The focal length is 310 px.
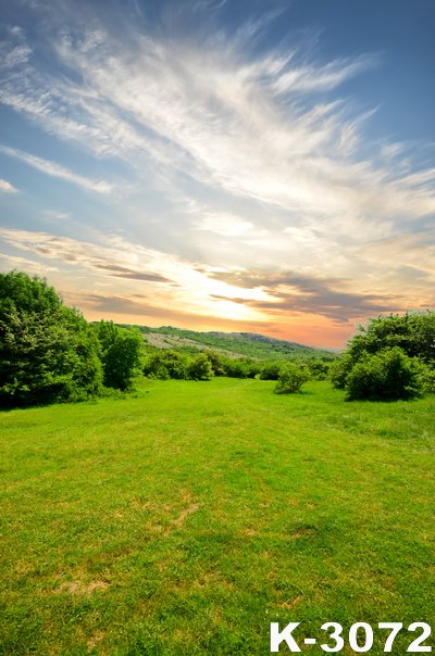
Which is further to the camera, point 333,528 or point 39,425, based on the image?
point 39,425

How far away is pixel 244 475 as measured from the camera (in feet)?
54.7

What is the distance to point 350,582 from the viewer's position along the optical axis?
9.02m

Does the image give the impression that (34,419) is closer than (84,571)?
No

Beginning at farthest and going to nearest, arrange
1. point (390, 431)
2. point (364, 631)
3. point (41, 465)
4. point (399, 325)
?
point (399, 325), point (390, 431), point (41, 465), point (364, 631)

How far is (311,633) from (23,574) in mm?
8426

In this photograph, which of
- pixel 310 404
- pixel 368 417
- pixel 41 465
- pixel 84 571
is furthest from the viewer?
pixel 310 404

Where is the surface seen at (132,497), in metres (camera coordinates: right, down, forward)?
(-3.88, 7.74, 14.19)

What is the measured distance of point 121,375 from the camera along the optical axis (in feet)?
187

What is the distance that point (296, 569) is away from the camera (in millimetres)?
9570

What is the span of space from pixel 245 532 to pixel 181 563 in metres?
2.69

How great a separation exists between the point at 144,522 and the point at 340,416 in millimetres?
23352

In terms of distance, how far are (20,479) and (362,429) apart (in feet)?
79.4

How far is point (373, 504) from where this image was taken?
13.5 meters

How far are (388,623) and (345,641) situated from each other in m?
1.31

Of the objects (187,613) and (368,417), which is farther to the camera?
(368,417)

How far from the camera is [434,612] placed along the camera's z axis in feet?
26.7

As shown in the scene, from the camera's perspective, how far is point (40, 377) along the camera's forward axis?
37.6 meters

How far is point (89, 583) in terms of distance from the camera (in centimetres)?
916

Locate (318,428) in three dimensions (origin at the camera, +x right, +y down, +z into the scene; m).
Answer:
(8.80, 8.80, 27.28)

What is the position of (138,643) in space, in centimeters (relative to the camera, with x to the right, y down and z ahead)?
(-186, 745, 735)

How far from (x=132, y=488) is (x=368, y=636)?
10.9 meters

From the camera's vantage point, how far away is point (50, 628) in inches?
306
